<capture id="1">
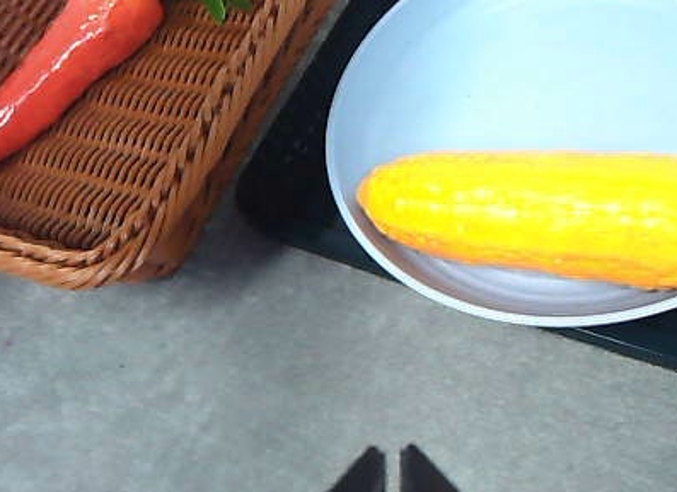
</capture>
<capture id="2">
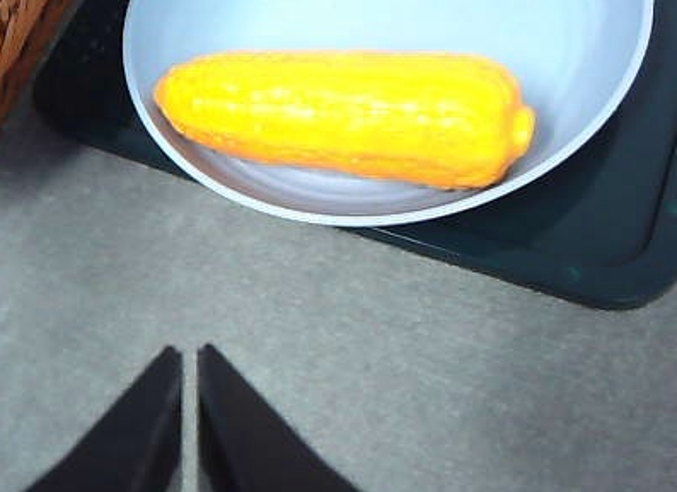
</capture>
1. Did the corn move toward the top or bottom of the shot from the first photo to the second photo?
Top.
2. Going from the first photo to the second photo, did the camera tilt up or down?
Down.
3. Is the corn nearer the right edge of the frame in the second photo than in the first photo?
No.
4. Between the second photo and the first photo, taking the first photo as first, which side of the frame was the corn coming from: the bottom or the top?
The bottom.
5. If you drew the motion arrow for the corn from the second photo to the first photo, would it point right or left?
Right.
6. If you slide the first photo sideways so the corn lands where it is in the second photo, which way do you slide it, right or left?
Left.
